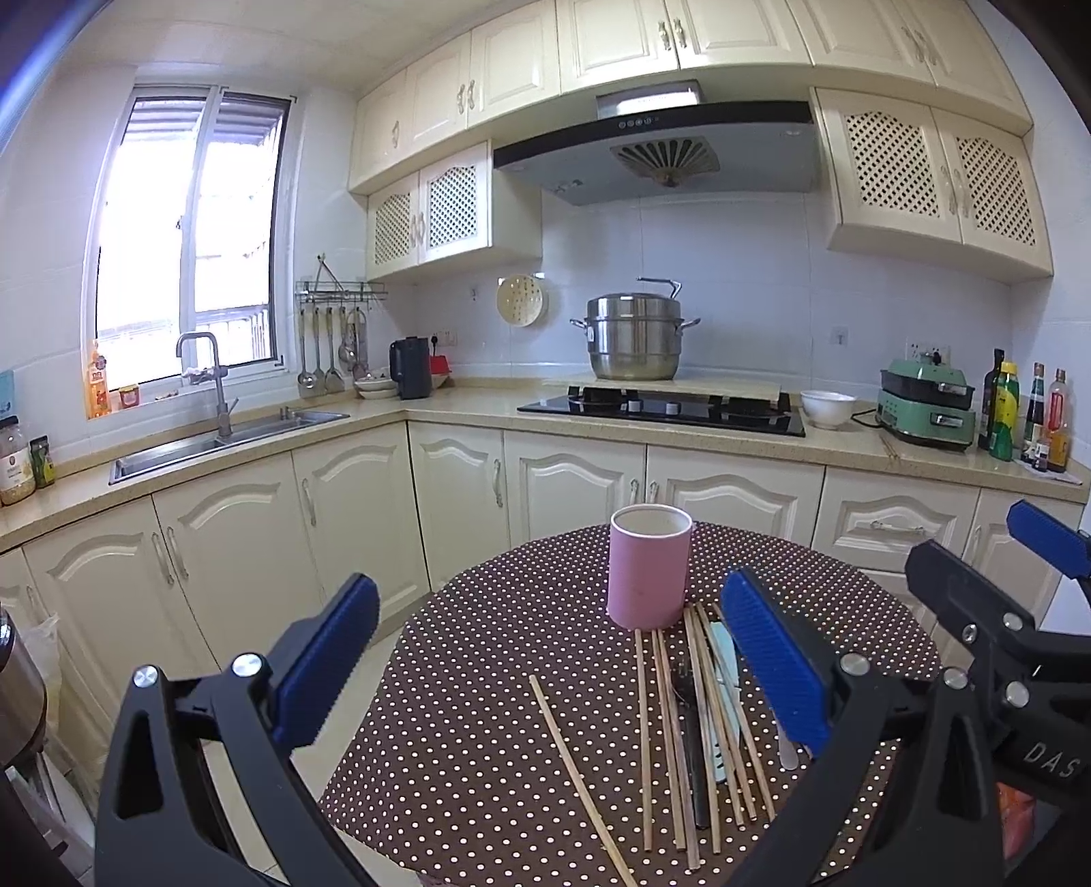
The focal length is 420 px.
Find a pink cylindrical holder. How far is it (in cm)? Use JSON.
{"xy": [648, 577], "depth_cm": 37.2}
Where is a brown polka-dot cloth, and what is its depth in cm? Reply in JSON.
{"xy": [476, 716], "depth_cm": 28.8}
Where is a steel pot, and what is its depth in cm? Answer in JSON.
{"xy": [633, 337], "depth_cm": 110.2}
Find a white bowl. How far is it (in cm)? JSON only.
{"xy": [828, 407], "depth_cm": 84.0}
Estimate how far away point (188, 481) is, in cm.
73.0
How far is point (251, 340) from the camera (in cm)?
138.1
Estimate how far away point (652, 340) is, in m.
1.101
